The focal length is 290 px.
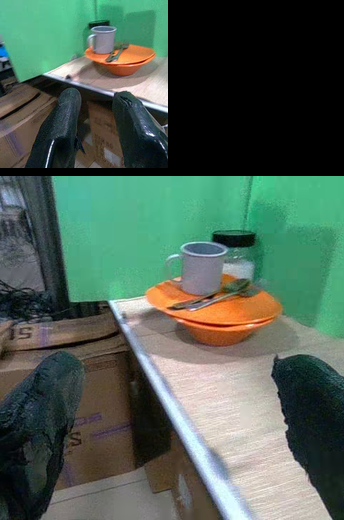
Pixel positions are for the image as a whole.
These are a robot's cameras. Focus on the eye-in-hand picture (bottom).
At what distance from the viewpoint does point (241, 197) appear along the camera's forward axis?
26.56 inches

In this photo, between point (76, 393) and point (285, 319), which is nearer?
point (76, 393)

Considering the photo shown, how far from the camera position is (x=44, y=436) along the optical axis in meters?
0.069

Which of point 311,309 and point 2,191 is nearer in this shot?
point 311,309

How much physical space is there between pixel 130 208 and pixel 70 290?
0.232m

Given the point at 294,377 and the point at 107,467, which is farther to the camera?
the point at 107,467

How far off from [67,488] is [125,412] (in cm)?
32.7

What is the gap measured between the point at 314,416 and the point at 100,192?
67.0 centimetres

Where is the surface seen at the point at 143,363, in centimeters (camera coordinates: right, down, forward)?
(-4.3, 2.4, 43.8)

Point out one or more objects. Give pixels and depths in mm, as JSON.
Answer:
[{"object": "orange bowl", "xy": [228, 330], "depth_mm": 416}]

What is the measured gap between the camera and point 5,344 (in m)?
0.851

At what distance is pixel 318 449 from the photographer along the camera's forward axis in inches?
3.07

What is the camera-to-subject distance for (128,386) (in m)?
0.867

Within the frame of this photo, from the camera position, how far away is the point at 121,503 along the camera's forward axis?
90.5cm

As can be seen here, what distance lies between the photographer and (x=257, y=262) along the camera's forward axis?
65.7 cm

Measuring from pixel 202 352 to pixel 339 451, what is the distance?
1.300ft

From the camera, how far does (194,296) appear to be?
52.9 cm

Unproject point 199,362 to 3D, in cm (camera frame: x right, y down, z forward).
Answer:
(4.1, 2.1, 43.9)
